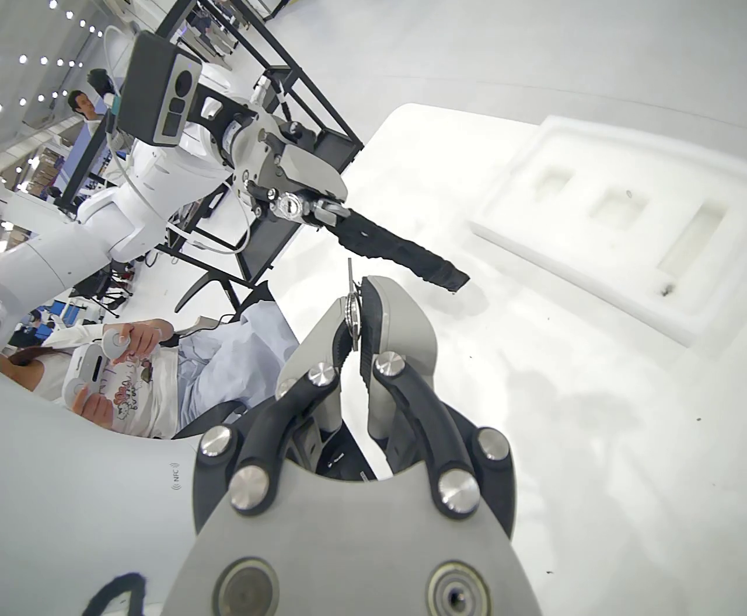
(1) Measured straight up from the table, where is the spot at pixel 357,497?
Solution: It's 14.3 inches up.
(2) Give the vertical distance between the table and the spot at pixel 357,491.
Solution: It's 14.3 inches up.
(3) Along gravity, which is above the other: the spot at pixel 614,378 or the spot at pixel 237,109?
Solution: The spot at pixel 237,109 is higher.
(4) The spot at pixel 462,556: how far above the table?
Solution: Its height is 14.0 inches.
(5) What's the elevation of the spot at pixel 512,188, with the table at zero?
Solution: It's 1.3 inches up.
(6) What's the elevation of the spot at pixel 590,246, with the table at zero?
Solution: Its height is 1.2 inches.
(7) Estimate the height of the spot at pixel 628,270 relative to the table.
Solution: Its height is 1.2 inches.
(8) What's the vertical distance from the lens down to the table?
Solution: It's 16.6 inches up.
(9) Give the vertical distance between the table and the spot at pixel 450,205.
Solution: It's 0.0 inches up.
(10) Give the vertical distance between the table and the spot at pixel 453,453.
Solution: It's 13.8 inches up.
